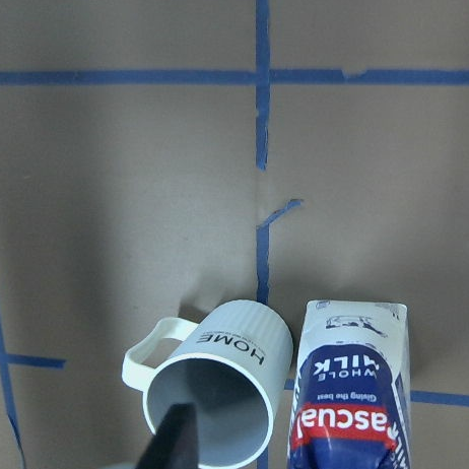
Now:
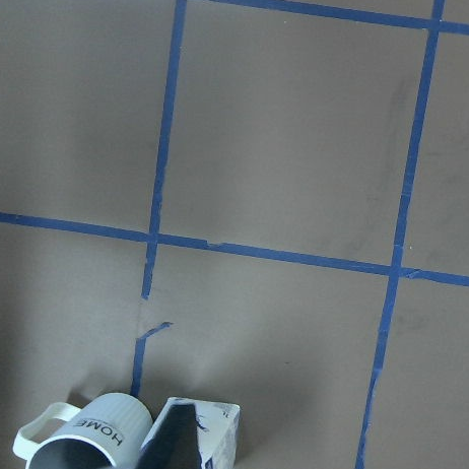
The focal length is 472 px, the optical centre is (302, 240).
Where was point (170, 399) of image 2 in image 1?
[310, 303]
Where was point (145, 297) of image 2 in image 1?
[262, 167]
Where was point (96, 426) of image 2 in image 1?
[227, 341]
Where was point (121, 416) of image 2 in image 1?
[254, 328]
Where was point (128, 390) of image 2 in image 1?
[254, 295]
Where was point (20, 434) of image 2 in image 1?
[129, 359]
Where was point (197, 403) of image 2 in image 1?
[352, 304]
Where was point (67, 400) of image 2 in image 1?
[179, 314]
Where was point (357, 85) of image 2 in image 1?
out of view
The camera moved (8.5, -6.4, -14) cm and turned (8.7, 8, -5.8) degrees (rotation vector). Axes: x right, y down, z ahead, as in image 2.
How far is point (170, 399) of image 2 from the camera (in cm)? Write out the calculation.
Same point in image 1: (310, 303)
Lens distortion: small
Corrected for the turn = (310, 303) rotated by (-8.7, -8, 5.8) degrees = (233, 376)
Disparity in x = 233 - 170 = 63 px
Pixels from centre = 233 - 302 = -69 px
Depth = (focal length · move right - pixels from centre · move ahead) / disparity = (472 · 8.5 - (-69) · (-14)) / 63 = (4012 - 966) / 63 = 3046 / 63 = 48.3 cm
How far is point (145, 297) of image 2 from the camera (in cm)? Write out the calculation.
Same point in image 1: (262, 167)
Lens distortion: small
Corrected for the turn = (262, 167) rotated by (-8.7, -8, 5.8) degrees = (199, 231)
Disparity in y = 231 - 297 = -66 px
Pixels from centre = 231 - 240 = -9 px
Depth = (focal length · move down - pixels from centre · move ahead) / disparity = (472 · (-6.4) - (-9) · (-14)) / (-66) = (-3020.8 - 126) / (-66) = -3146.8 / (-66) = 47.7 cm
